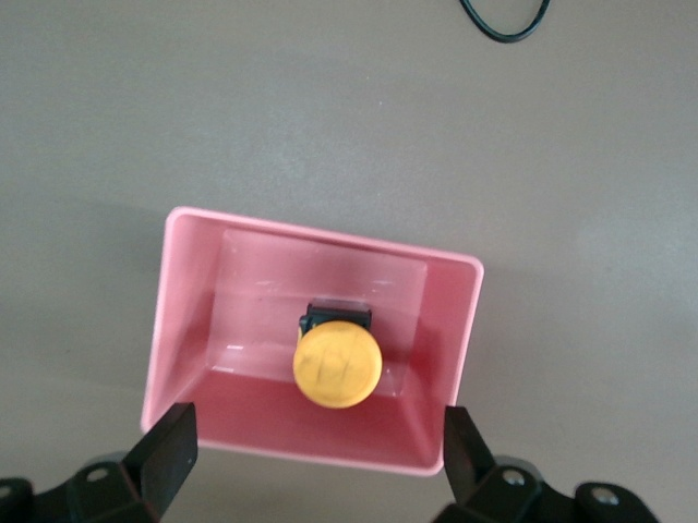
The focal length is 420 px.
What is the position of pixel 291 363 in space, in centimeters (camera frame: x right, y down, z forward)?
(-3.8, 6.3, 26.5)

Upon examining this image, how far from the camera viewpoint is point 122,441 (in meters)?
0.264

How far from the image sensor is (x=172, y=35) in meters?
0.241

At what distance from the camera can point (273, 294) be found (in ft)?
0.848

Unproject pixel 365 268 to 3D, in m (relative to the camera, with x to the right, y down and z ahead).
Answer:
(0.009, 0.003, 0.260)

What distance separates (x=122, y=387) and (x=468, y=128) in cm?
26.7

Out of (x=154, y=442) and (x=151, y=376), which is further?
(x=151, y=376)

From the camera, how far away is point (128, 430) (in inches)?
10.38

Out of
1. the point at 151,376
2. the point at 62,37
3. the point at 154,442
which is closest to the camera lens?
the point at 154,442

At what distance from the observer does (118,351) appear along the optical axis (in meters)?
0.258

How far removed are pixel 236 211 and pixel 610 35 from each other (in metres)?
0.252

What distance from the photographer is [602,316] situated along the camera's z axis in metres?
0.275

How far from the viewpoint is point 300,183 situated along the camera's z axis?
0.253m

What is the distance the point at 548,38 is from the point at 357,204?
0.502 ft

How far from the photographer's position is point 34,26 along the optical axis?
0.775 ft

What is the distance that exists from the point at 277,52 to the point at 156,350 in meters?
0.177
